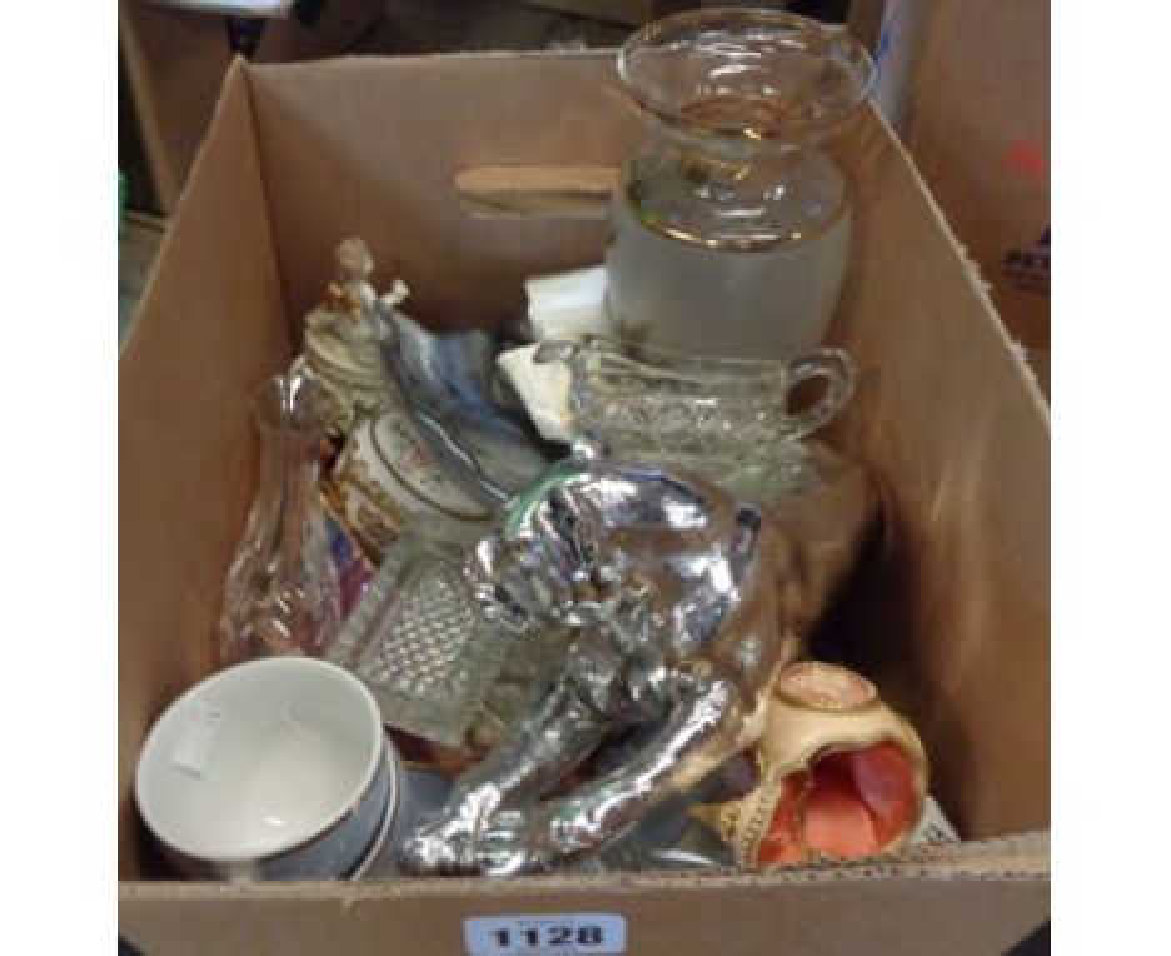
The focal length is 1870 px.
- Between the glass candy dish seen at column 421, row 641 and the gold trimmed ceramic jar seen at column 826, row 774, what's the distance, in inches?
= 6.9
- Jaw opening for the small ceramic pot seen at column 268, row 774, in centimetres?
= 9.5
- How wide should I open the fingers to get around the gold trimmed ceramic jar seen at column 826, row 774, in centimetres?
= 6.6
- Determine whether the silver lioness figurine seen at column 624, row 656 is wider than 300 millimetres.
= No.
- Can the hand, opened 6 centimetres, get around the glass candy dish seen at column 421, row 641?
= No.
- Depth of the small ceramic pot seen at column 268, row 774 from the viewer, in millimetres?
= 708
